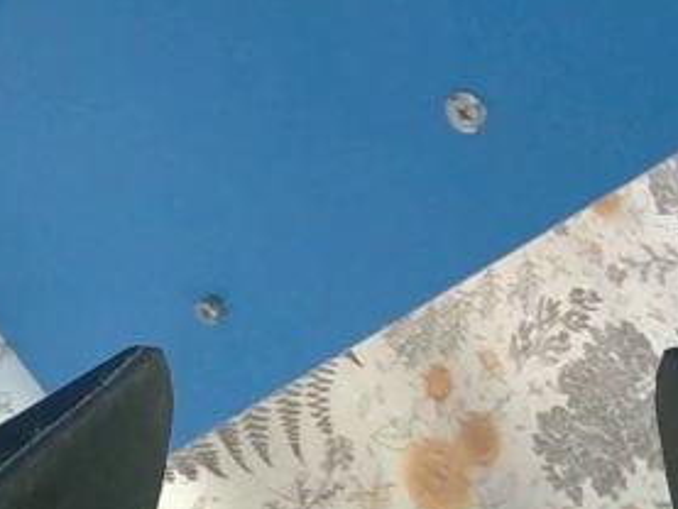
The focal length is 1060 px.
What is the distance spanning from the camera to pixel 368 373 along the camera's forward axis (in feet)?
1.84

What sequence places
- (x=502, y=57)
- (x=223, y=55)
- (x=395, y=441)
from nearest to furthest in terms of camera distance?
1. (x=502, y=57)
2. (x=223, y=55)
3. (x=395, y=441)

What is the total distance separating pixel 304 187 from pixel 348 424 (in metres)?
0.26

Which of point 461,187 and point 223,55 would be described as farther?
point 223,55

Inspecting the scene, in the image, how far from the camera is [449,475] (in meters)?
0.56

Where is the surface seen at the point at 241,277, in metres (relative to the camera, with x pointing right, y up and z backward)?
(-0.031, -0.007, -0.344)

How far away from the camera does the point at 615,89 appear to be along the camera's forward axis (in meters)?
0.23

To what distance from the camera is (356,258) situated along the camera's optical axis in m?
0.31

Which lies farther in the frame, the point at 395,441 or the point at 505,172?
the point at 395,441

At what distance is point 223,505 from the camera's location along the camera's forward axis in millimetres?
485

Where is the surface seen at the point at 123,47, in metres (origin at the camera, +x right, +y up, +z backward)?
(-0.065, 0.063, -0.326)

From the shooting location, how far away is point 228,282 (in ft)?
1.15

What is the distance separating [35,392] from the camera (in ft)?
1.50

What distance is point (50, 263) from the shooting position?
40.9cm

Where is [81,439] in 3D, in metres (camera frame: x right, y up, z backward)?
(-0.026, -0.019, -0.112)

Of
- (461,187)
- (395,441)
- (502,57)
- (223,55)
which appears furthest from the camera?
(395,441)

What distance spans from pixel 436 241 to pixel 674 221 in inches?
21.37

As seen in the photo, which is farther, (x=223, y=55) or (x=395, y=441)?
(x=395, y=441)

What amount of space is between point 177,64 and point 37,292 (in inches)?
5.80

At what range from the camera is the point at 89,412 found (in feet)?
0.38

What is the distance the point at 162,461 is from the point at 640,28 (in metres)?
0.14

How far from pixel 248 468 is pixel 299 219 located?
0.22 meters

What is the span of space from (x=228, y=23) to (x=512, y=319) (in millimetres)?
385
